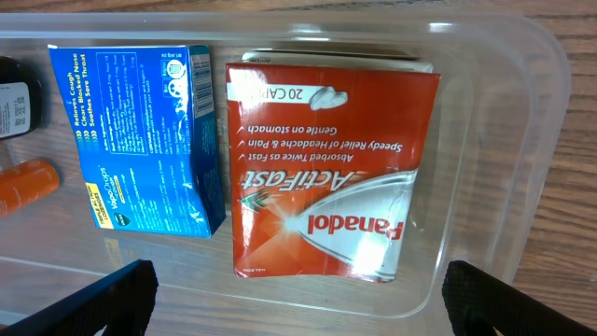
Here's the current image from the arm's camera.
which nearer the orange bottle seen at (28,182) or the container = container
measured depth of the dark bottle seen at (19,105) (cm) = 19.2
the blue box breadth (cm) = 8.0
